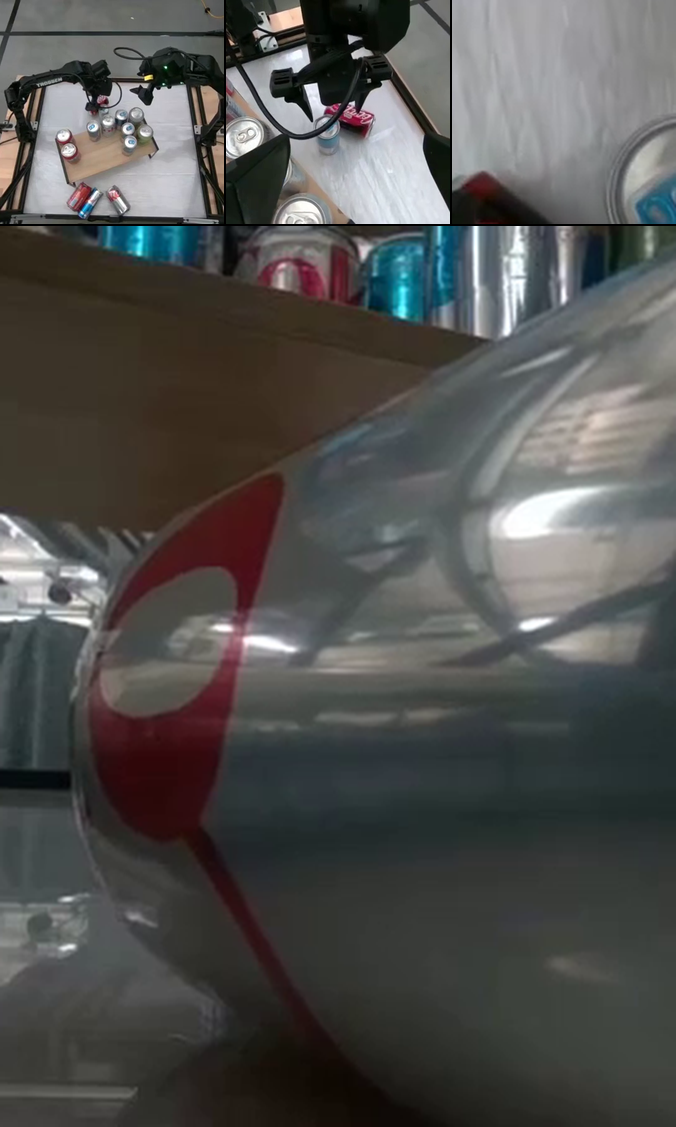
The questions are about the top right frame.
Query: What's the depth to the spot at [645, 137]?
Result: Looks like 5.8in.
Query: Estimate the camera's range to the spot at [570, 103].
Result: That's 11.2in.
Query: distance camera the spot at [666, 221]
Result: The depth is 5.7in.
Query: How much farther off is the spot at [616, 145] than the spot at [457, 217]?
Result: I'd say 7.2in.
